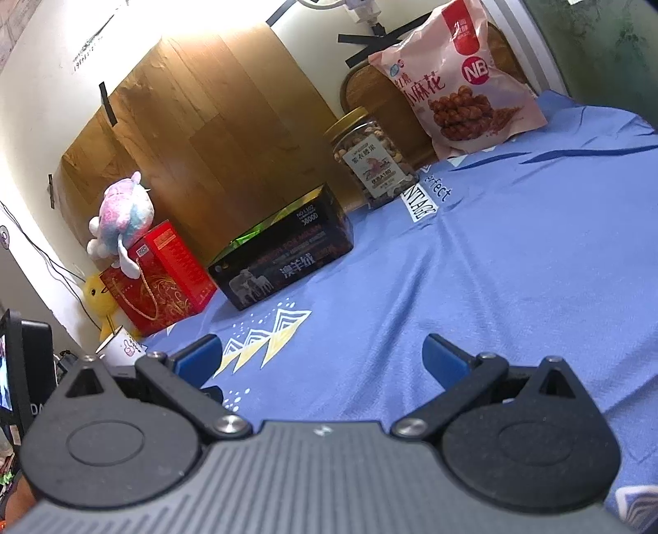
What's the depth of the box seen at 284,263 in this frame in centimetres? Just the number. 41.1
I'd like the distance from the camera to the nut jar seen at 374,160. Measure in centimetres. Just the number. 45.2
Can you measure the box seen at 284,263 to the nut jar seen at 374,160 in centimetres? Just the number. 21.3
